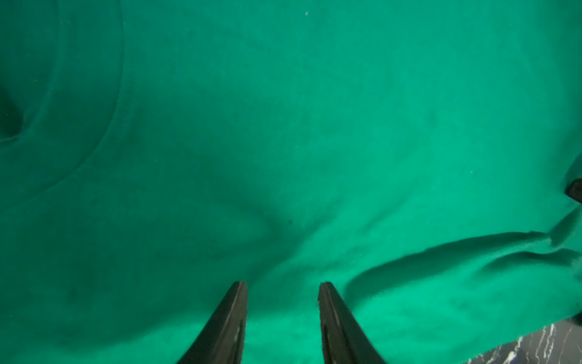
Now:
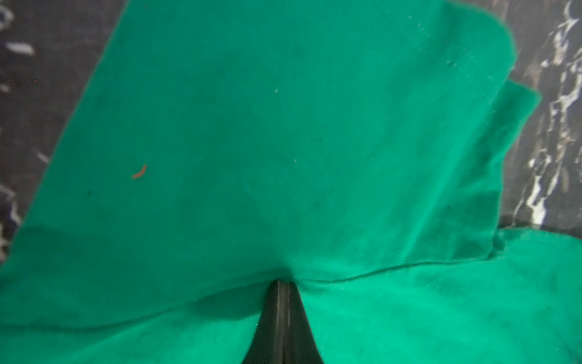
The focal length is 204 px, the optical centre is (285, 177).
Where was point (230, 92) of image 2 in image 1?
out of view
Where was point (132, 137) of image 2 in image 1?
out of view
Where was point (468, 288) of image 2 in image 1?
out of view
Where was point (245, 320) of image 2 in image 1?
out of view
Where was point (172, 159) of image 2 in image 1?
out of view
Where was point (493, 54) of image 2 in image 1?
out of view
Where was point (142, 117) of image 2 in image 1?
out of view
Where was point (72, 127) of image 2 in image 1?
out of view
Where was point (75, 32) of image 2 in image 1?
out of view
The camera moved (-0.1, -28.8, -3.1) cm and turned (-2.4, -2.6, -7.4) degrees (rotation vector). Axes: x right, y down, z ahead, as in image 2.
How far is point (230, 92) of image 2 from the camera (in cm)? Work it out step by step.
In image 1: out of view, so can't triangulate
Estimated depth ≈ 8.5 cm
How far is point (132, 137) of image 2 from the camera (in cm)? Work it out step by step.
In image 1: out of view, so can't triangulate
Estimated depth ≈ 8.1 cm
